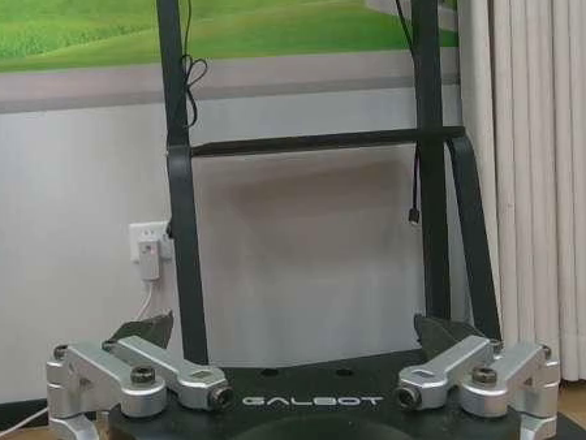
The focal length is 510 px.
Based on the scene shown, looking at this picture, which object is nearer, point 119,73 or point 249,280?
point 119,73

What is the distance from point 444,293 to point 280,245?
1.225 feet

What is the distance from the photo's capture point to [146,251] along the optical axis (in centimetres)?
109.2

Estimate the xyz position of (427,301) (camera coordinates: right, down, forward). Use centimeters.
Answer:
(29.8, 18.1, 115.1)

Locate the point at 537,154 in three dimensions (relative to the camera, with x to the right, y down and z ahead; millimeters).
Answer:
(510, -138, 1082)

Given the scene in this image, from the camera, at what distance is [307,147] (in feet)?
2.810

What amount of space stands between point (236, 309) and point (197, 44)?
595 millimetres

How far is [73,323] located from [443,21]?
3.530 feet

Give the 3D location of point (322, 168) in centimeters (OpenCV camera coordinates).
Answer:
(6.6, -11.7, 116.4)

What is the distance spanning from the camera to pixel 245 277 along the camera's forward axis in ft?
3.825

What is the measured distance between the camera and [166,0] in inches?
36.62

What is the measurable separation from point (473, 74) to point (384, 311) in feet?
1.865

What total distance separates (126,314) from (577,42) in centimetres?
112.3

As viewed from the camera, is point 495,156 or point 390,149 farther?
point 390,149

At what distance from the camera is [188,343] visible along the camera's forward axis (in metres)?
0.842

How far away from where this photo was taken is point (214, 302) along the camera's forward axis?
115.7 cm

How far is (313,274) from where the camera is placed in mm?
1191

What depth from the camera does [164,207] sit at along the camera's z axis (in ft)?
3.640

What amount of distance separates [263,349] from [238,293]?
0.146 m

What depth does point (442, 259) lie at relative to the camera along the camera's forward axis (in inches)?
43.68
